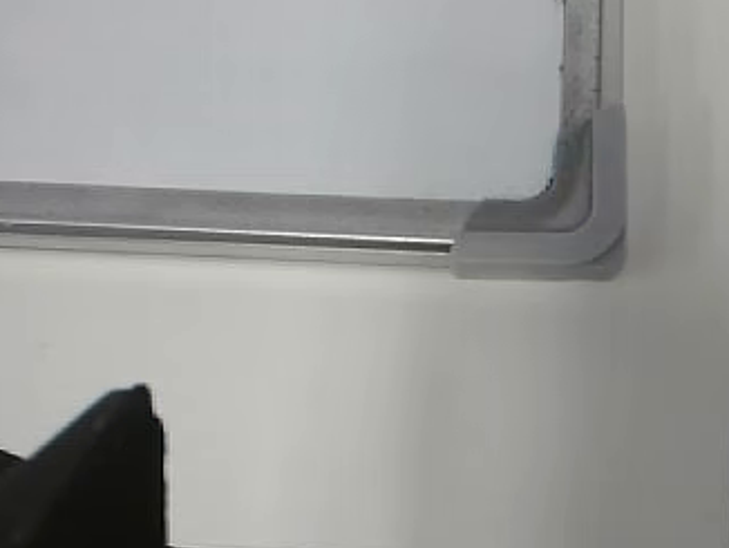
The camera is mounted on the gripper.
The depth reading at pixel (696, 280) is 28.2 cm.
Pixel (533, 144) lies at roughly 29.1 cm from the camera.
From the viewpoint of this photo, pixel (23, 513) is 9.4 cm away.
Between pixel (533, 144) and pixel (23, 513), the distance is 21.7 cm.
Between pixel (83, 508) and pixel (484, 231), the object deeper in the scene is pixel (484, 231).
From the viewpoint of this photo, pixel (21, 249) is 31.1 cm away.
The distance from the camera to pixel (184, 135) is 31.0 cm.
